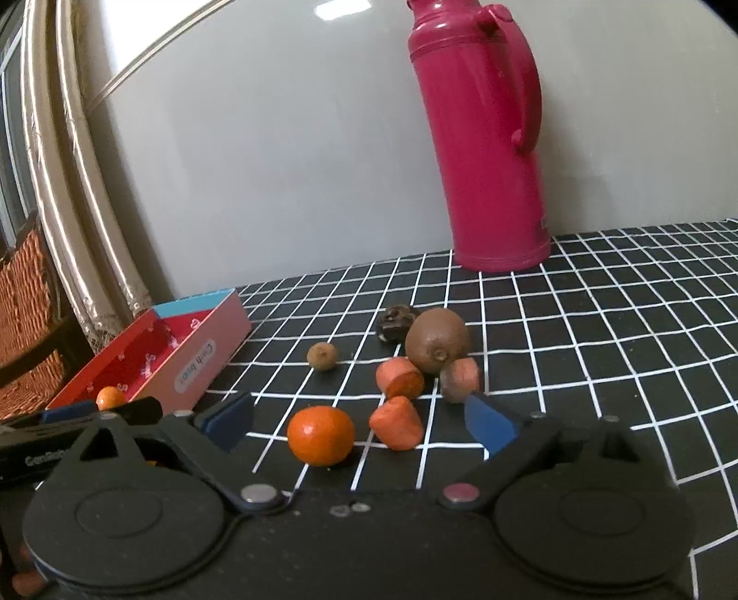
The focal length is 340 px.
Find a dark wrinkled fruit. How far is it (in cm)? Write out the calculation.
Pixel: (394, 321)
Edge pixels: (383, 341), (404, 305)
Span in pixels = √((404 − 383)² + (341 − 305)²) = 42 px
Real span ≈ 3.9 cm
Distance from the camera = focal length × real span ÷ span in pixels = 340 × 3.9 ÷ 42 = 31.6 cm
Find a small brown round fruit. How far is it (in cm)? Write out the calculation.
Pixel: (322, 357)
Edge pixels: (310, 348), (337, 365)
Span in pixels = √((337 − 310)² + (365 − 348)²) = 32 px
Real span ≈ 2.8 cm
Distance from the camera = focal length × real span ÷ span in pixels = 340 × 2.8 ÷ 32 = 29.7 cm
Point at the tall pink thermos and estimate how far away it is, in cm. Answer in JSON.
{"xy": [485, 139], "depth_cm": 32.0}
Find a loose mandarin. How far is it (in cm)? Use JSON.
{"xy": [321, 435], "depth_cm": 19.5}
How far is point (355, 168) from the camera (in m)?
0.495
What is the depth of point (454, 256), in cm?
45.4
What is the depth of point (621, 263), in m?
0.321
